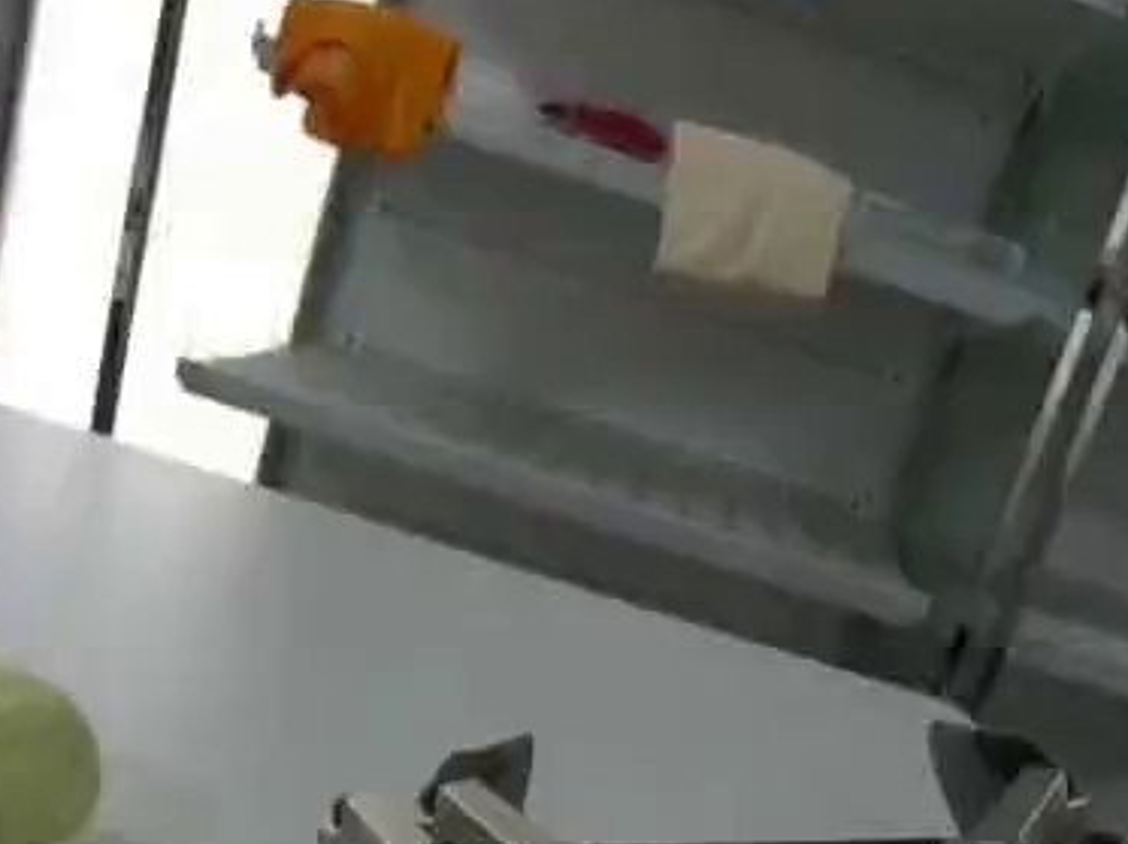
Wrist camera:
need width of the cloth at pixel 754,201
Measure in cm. ~19.0 cm
